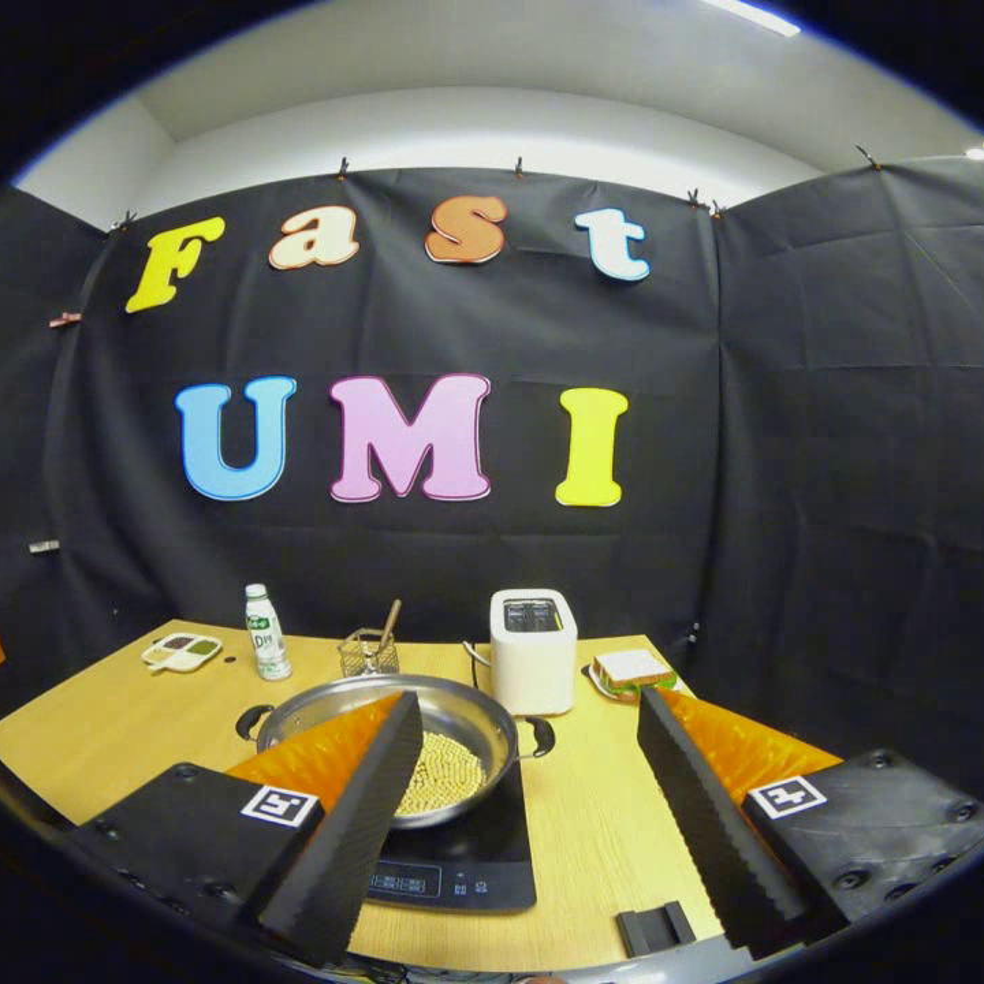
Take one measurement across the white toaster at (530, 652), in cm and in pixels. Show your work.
Actual size ≈ 12.1 cm
Endpoints: (492, 652), (576, 652)
Apparent size = 576 − 492 = 84 px
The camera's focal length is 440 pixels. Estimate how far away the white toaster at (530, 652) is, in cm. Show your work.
Distance from the camera = focal length × actual size ÷ apparent size = 440 × 12.1 ÷ 84 = 63.4 cm
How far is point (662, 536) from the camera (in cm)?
110.0
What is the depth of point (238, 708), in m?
0.54
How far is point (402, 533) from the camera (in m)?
1.00
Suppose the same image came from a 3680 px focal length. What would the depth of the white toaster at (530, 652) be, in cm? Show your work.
Distance from the camera = focal length × actual size ÷ apparent size = 3680 × 12.1 ÷ 84 = 530.1 cm
